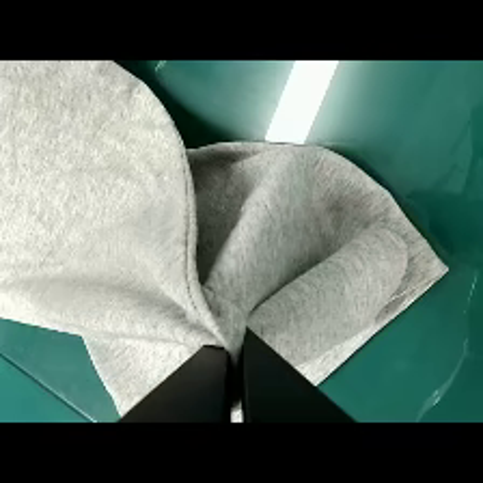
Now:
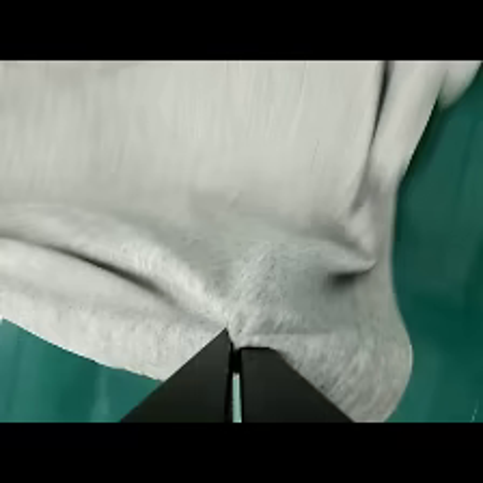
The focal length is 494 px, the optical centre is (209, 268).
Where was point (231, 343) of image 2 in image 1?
on the gripper
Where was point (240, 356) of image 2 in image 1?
on the gripper
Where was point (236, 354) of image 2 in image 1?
on the gripper
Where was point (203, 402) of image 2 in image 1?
on the gripper
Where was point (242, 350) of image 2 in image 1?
on the gripper
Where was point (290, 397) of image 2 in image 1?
on the gripper
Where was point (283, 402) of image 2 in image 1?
on the gripper
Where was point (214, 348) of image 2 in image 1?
on the gripper
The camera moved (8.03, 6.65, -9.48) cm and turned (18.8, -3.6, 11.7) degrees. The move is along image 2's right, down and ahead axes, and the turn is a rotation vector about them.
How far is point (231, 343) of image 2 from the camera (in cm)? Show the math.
Same point in image 1: it moves with the camera, so can't triangulate
Estimated depth ≈ 15.1 cm
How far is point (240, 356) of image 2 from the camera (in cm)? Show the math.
Same point in image 1: it moves with the camera, so can't triangulate
Estimated depth ≈ 14.4 cm
